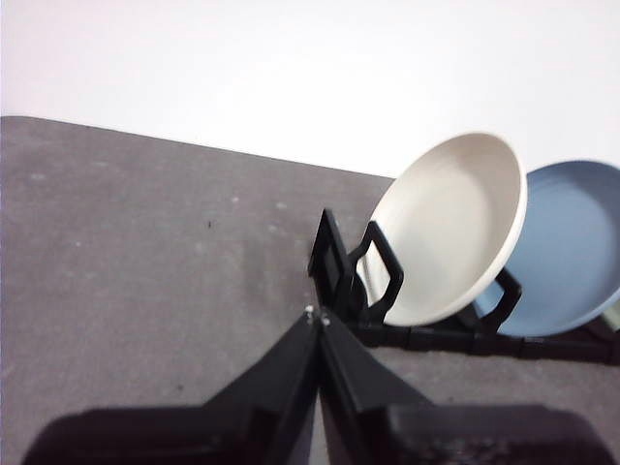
Ignoring left-right and up-down, how far ahead of the fingers along the gripper's axis is the light blue plate at pixel <565, 259>?
approximately 0.300 m
hmm, the rack at pixel <466, 333>... left of my hand or right?
right
Find the distance between the rack at pixel <466, 333> and the camera.
approximately 0.428 m
Do I correct left or right to get aligned with the light blue plate at pixel <565, 259>?
right
